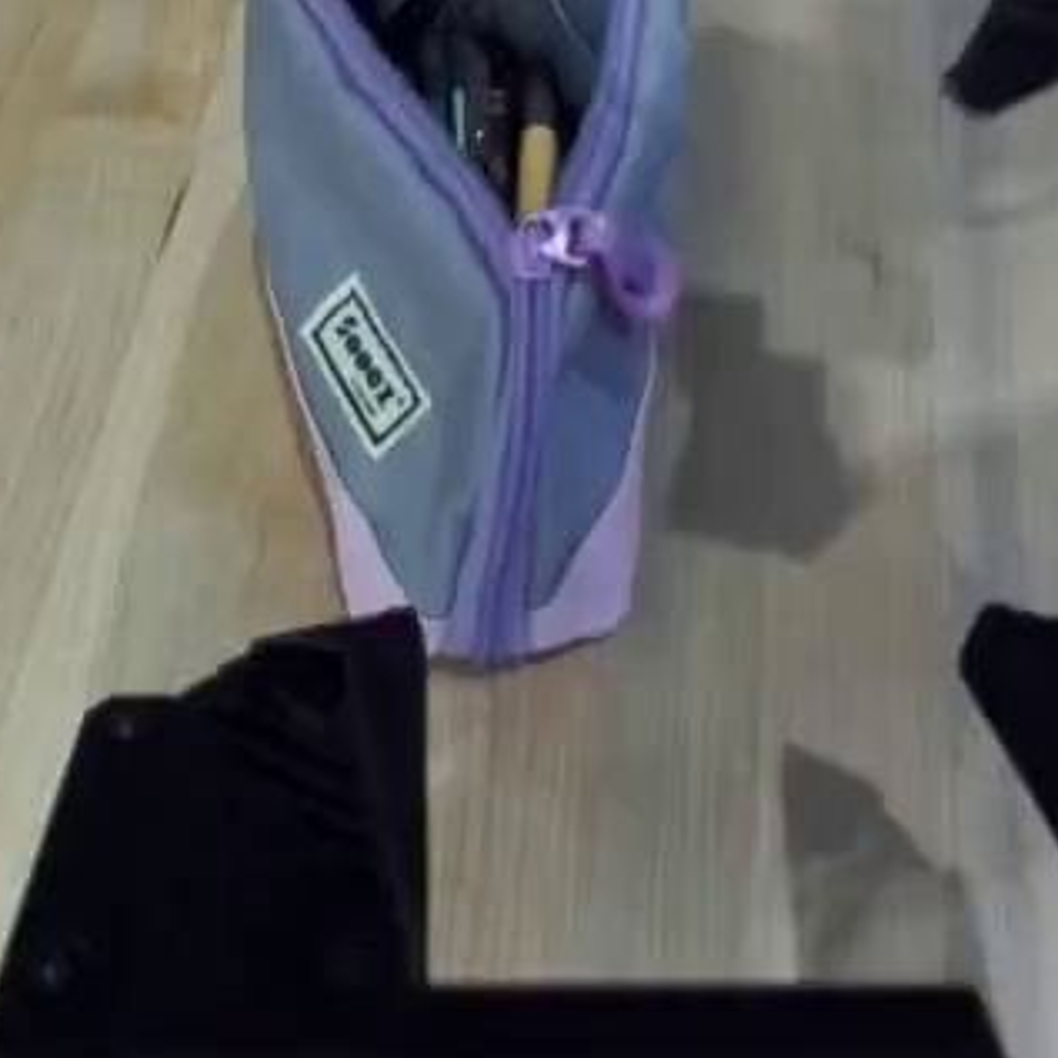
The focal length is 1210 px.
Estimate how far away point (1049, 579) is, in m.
0.324
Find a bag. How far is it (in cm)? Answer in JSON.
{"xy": [465, 315], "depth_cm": 25.4}
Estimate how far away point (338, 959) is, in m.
0.121
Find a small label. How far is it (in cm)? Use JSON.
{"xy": [375, 382], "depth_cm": 27.6}
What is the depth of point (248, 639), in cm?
30.7
